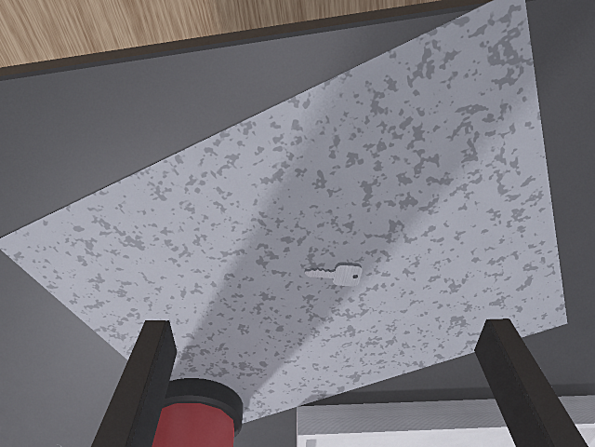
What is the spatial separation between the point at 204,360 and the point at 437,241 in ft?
0.710

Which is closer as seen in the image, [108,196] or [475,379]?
[108,196]

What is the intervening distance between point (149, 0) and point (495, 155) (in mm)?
882

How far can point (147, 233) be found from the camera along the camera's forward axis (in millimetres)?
279

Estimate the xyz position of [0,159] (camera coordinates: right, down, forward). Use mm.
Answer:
(-175, -37, 245)

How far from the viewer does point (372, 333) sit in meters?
0.347

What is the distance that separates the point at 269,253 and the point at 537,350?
0.262m

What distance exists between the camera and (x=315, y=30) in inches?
8.40

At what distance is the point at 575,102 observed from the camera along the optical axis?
240mm

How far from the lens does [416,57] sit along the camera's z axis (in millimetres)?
221

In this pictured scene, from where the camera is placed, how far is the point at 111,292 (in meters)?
0.308

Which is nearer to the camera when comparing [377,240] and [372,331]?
[377,240]

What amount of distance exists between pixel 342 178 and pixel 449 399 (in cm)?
27.7

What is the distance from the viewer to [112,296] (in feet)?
1.017

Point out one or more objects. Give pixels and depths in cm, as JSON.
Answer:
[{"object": "key", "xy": [339, 274], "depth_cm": 30.2}]

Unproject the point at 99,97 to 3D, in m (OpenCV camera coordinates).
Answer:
(-0.107, -0.069, 0.227)

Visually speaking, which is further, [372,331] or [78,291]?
[372,331]

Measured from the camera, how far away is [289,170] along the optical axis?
0.256 metres
